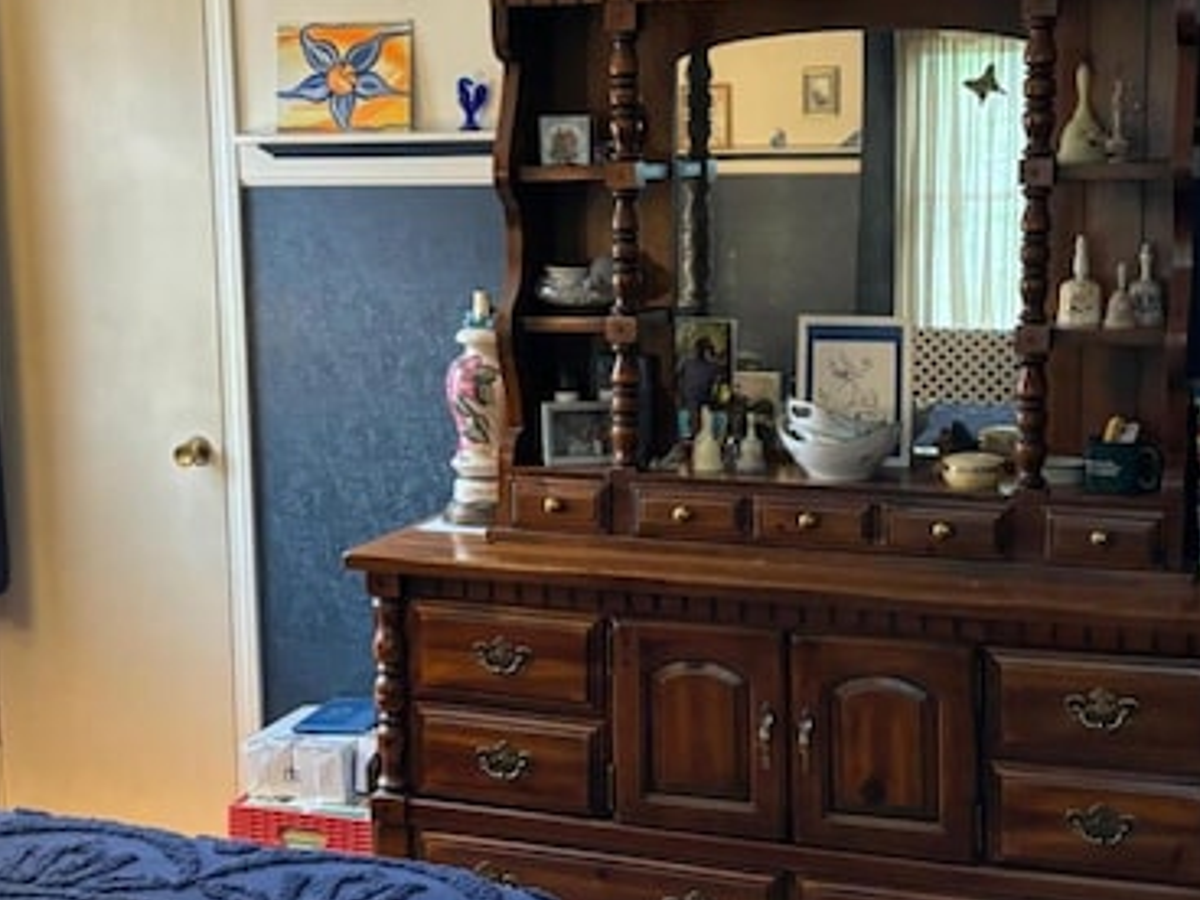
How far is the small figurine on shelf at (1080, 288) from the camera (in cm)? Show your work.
Opposite edges: (1085, 235), (1077, 329)
Physical size ~ 16.3 cm
Size in pixels = sqrt((1085 - 1077)**2 + (329 - 235)**2) = 94 px
Focal length ~ 2000 px
Depth = focal length * physical size / size in pixels = 2000 * 16.3 / 94 = 346.8 cm
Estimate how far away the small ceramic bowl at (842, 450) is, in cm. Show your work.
Opposite edges: (780, 430), (891, 450)
Physical size ~ 20.2 cm
Size in pixels = sqrt((891 - 780)**2 + (450 - 430)**2) = 113 px
Depth = focal length * physical size / size in pixels = 2000 * 20.2 / 113 = 357.5 cm
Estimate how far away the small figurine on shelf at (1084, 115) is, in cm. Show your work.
Opposite edges: (1084, 63), (1083, 166)
Physical size ~ 17.7 cm
Size in pixels = sqrt((1084 - 1083)**2 + (166 - 63)**2) = 103 px
Depth = focal length * physical size / size in pixels = 2000 * 17.7 / 103 = 343.7 cm
